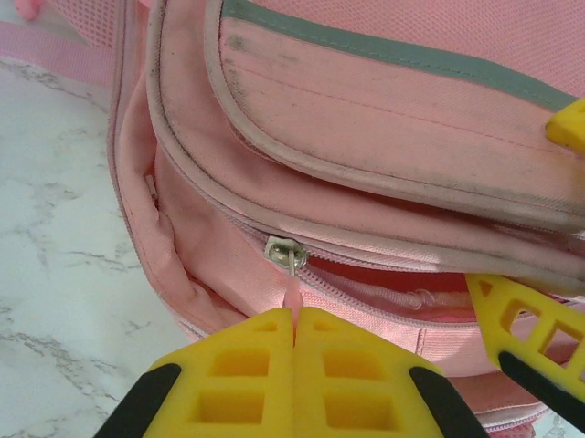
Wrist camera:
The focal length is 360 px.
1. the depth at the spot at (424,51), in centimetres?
In this image, the depth of the spot at (424,51) is roughly 14.1 centimetres.
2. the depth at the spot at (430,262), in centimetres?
In this image, the depth of the spot at (430,262) is roughly 10.8 centimetres.
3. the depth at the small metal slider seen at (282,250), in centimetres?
In this image, the depth of the small metal slider seen at (282,250) is roughly 11.0 centimetres.
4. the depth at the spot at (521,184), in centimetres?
In this image, the depth of the spot at (521,184) is roughly 12.2 centimetres.
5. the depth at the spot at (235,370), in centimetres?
In this image, the depth of the spot at (235,370) is roughly 7.3 centimetres.
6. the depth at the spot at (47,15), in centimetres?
In this image, the depth of the spot at (47,15) is roughly 22.4 centimetres.
